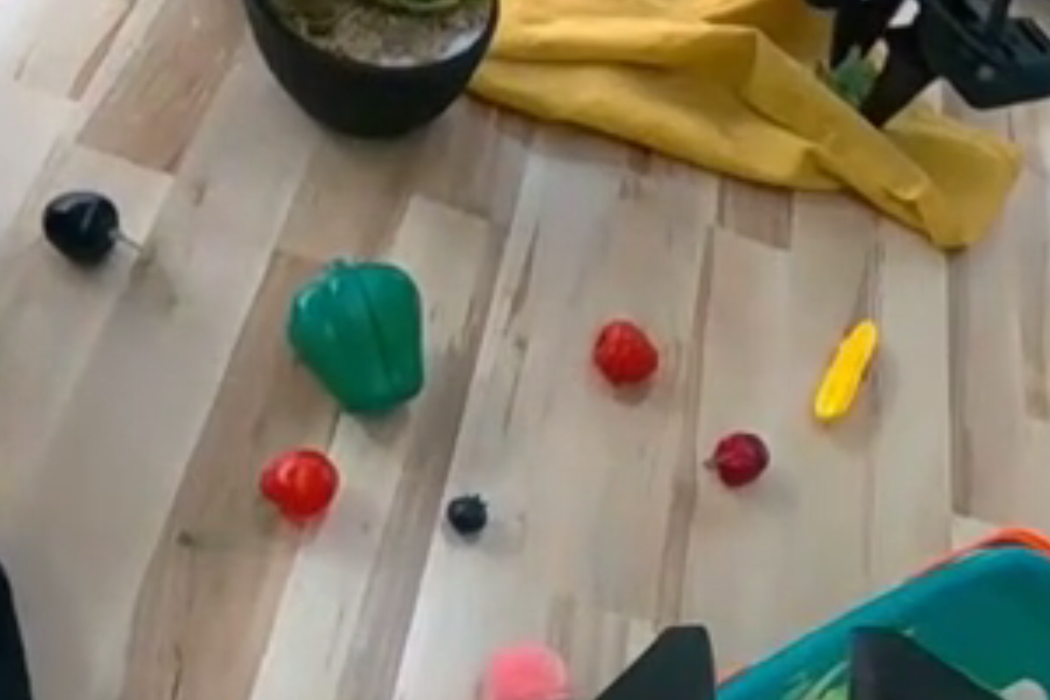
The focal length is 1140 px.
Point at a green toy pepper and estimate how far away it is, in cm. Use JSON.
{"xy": [358, 309], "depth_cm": 40.1}
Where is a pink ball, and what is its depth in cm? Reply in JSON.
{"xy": [523, 684], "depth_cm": 38.1}
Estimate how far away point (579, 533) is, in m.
0.443
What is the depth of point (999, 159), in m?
0.615
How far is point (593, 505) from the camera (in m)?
0.451
